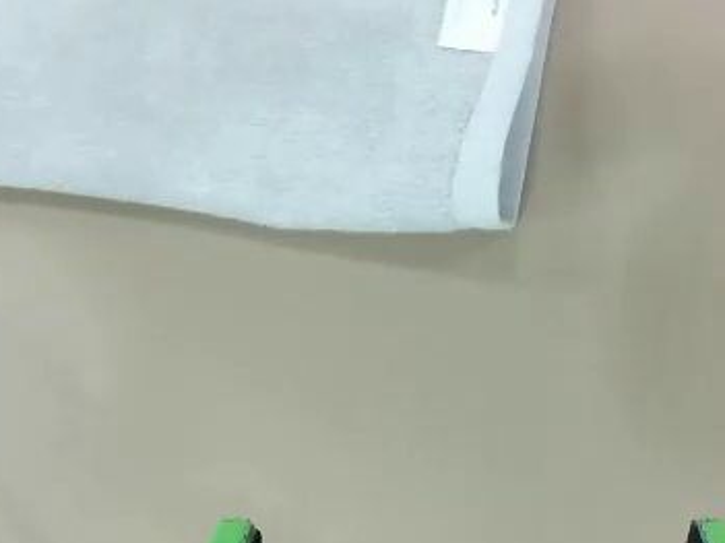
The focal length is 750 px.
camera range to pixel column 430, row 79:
31.9 cm
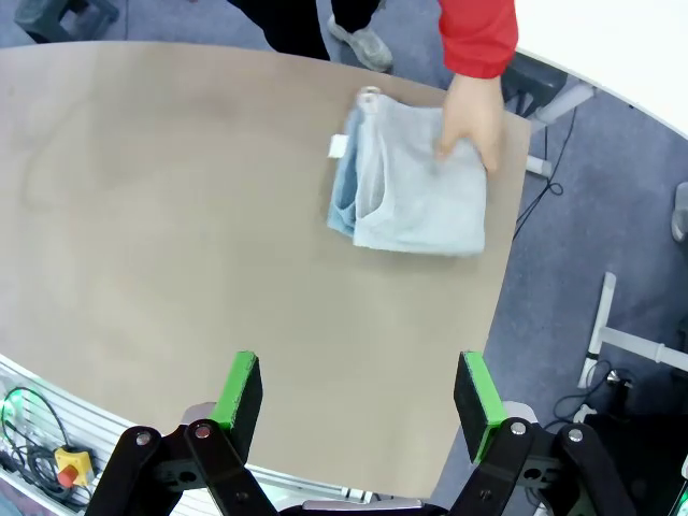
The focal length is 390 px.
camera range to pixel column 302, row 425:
52.2 cm
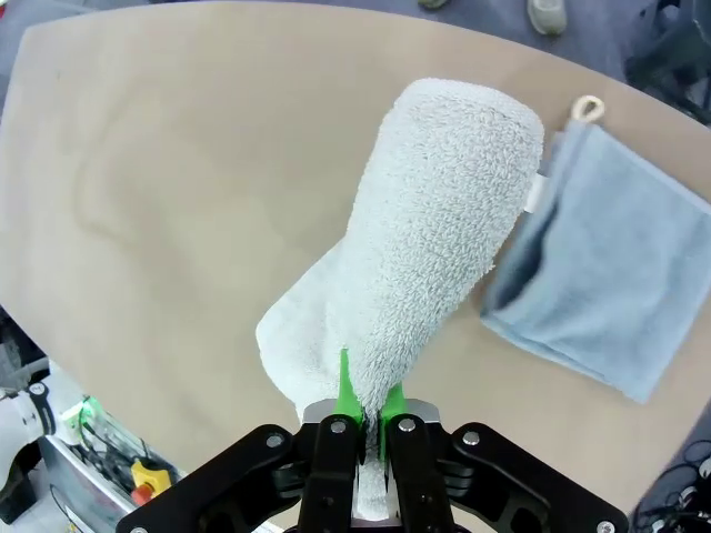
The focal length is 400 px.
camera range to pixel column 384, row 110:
32.1 cm
